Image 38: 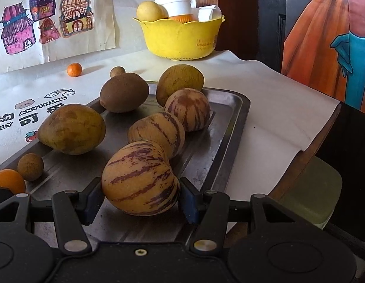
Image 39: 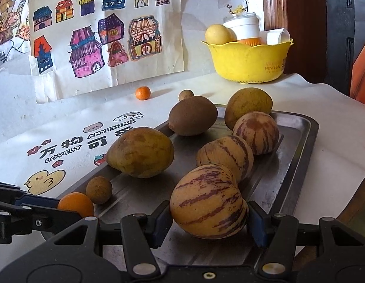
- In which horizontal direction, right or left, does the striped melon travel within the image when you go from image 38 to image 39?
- Right
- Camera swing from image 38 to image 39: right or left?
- Left
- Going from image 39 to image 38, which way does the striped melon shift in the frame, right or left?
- Left
